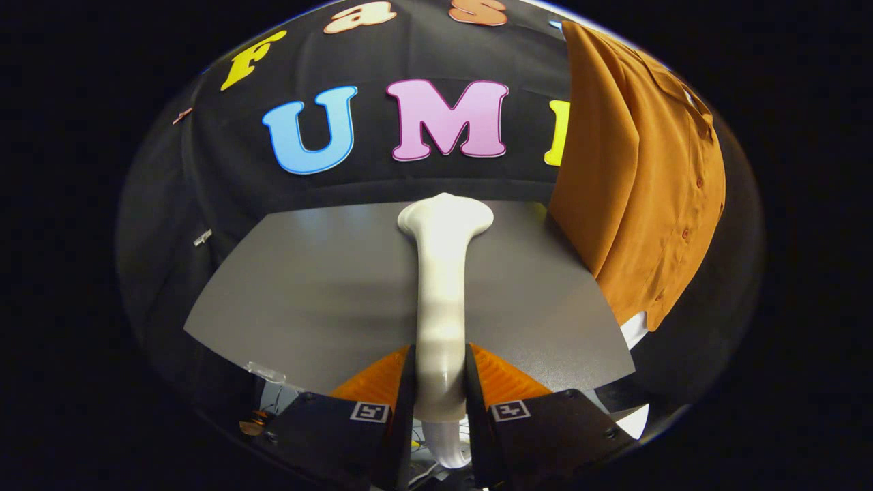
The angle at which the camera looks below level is 42 degrees.
